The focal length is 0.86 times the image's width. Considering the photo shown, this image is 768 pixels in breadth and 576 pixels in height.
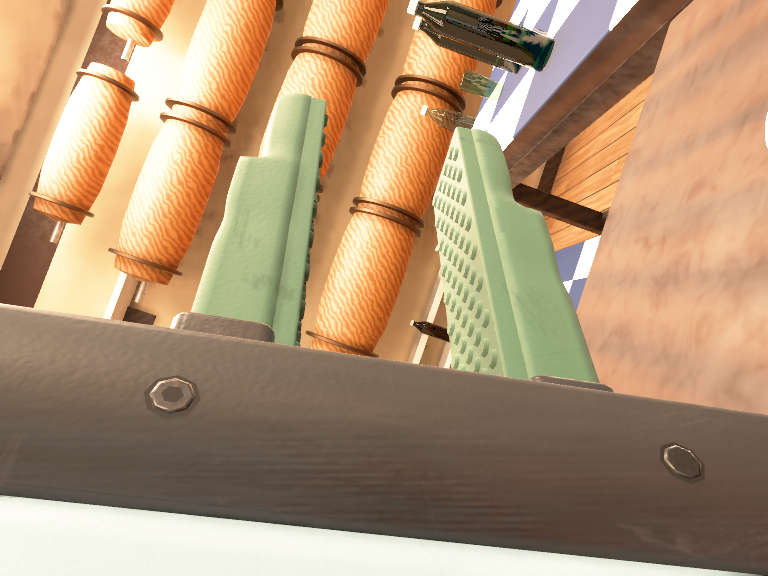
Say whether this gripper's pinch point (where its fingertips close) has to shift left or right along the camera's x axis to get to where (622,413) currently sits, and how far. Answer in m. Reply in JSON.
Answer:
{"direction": "right", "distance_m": 0.026}

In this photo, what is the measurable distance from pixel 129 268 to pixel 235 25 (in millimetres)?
1483

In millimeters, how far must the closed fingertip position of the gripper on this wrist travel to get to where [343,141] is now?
4213

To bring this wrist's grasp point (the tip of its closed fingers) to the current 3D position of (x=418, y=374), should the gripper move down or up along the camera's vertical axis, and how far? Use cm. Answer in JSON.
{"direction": "down", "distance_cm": 4.0}

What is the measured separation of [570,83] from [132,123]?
11.915 ft

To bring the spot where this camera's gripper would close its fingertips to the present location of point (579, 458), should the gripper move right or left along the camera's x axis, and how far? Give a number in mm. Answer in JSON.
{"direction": "right", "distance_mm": 19}

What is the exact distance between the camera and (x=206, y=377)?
6.2 cm

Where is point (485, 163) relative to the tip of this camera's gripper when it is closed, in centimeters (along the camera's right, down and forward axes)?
(2.1, 0.6, -1.6)

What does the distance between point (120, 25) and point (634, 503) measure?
13.978 feet

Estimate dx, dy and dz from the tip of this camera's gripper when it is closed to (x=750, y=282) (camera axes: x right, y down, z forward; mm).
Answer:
(220, 28, 248)

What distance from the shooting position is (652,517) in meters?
0.061

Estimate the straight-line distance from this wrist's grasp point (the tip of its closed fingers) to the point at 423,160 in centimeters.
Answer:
365.8

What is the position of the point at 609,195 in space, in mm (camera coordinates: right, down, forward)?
(1097, -450, 3218)

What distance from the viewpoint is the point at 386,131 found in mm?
3800

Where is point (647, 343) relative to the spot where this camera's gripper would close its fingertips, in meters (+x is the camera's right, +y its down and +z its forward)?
(0.200, 0.073, 0.353)

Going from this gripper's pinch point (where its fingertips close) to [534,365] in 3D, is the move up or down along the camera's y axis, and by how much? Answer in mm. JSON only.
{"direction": "down", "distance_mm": 41}

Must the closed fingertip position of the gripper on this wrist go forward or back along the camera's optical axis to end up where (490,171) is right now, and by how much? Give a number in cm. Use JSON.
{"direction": "back", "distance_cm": 1.8}

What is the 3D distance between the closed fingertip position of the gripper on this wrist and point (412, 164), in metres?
3.631

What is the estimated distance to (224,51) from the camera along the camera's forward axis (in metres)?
3.706

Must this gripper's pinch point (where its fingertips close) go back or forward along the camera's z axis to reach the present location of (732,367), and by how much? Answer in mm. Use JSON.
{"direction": "forward", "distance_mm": 236}
